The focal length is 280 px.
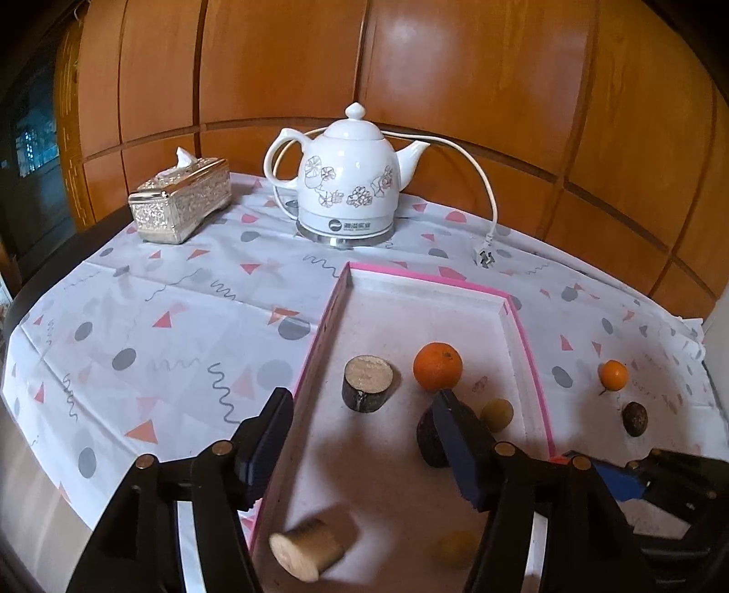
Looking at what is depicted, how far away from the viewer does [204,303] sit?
0.268 metres

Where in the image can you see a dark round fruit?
(431, 438)

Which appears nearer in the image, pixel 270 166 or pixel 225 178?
pixel 270 166

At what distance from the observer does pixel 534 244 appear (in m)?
0.437

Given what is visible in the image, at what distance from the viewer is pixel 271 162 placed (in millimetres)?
338

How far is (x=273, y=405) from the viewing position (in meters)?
0.099

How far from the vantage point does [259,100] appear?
1.290ft

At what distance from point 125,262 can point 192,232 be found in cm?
12.5

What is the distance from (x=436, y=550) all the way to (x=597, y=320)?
16.32 inches

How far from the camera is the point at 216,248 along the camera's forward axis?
0.347 meters

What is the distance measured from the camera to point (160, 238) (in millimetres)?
352

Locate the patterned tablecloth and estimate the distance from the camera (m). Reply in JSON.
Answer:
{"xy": [136, 329], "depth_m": 0.230}

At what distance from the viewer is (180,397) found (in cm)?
18.7

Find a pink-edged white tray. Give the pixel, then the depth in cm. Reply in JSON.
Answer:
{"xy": [486, 327], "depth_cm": 27.9}

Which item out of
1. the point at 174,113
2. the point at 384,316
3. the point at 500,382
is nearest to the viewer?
the point at 500,382

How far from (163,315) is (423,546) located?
31.7cm

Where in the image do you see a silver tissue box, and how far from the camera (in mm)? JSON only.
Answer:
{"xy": [179, 205], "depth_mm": 329}

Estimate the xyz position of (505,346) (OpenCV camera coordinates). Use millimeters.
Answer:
(147, 30, 261)

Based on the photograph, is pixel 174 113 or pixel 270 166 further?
pixel 174 113

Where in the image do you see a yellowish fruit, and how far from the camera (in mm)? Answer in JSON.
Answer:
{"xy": [497, 414], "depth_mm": 184}

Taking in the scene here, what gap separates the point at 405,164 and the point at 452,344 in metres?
0.259

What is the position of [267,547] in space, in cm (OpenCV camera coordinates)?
(-5.5, 13.2, 11.4)

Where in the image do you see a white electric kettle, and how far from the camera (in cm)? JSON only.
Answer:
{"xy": [348, 183], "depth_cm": 31.7}
